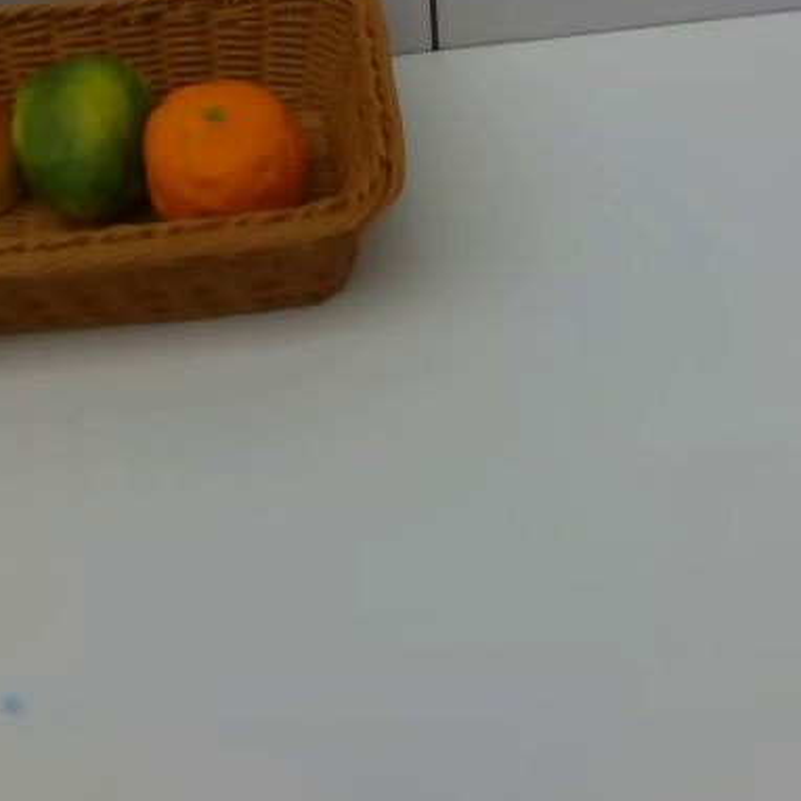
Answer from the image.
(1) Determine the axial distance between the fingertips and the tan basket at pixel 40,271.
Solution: approximately 36.2 cm
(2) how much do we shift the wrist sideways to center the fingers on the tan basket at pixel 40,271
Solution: left 12.0 cm
